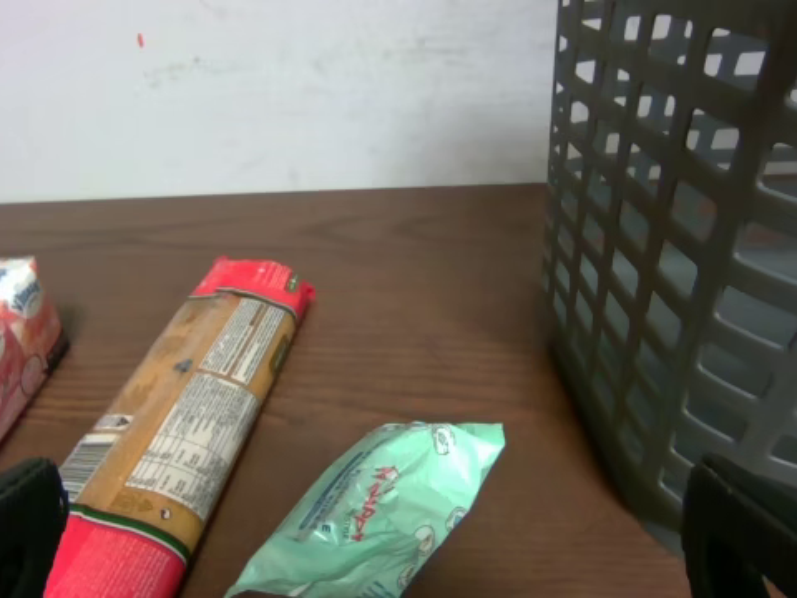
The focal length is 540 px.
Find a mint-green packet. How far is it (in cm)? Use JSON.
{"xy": [382, 507], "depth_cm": 22.4}
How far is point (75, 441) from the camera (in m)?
0.326
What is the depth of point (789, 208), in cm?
14.1
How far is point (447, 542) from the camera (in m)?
0.260
